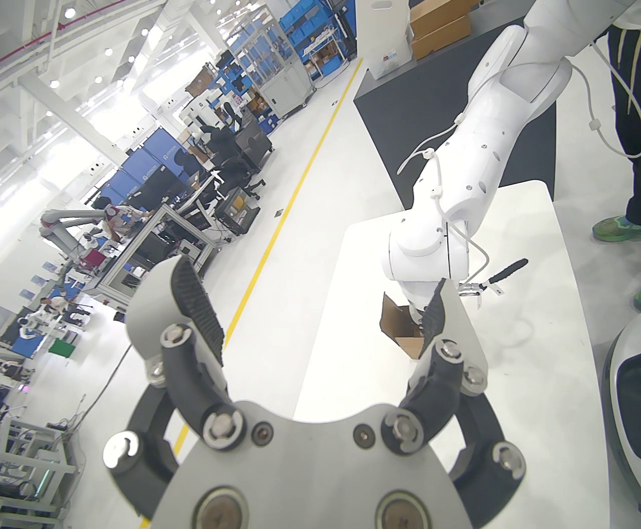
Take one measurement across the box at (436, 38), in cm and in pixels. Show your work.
True span ≈ 21.0 cm
Endpoints: (413, 50), (469, 22)
Apparent span = √((469 − 413)² + (50 − 22)²) = 63 px
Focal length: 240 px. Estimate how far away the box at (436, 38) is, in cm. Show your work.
Depth = focal length × true span ÷ apparent span = 240 × 21.0 ÷ 63 = 80.0 cm
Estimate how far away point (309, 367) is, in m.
0.68
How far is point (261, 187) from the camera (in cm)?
384.2
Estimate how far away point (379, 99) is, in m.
1.03
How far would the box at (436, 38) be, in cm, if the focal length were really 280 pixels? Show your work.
Depth = focal length × true span ÷ apparent span = 280 × 21.0 ÷ 63 = 93.3 cm
